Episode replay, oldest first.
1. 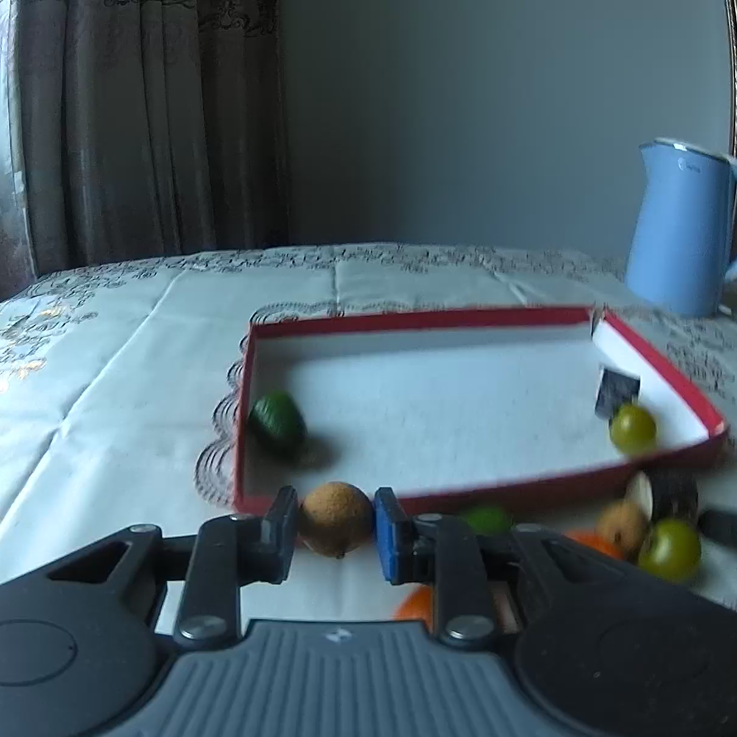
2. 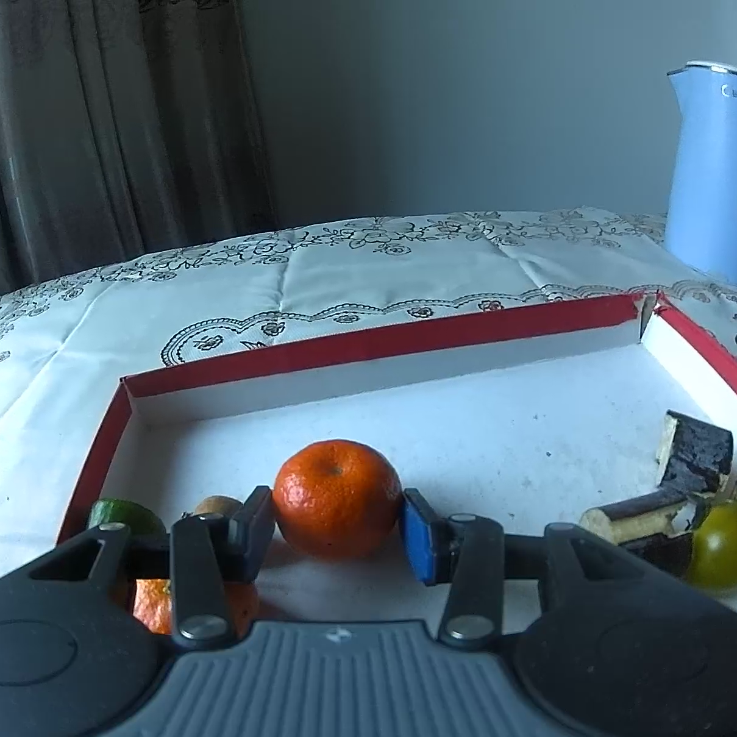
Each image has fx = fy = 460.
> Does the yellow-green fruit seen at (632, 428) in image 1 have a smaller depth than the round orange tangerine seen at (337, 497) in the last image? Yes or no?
no
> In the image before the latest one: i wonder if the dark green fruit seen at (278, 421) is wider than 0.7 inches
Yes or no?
yes
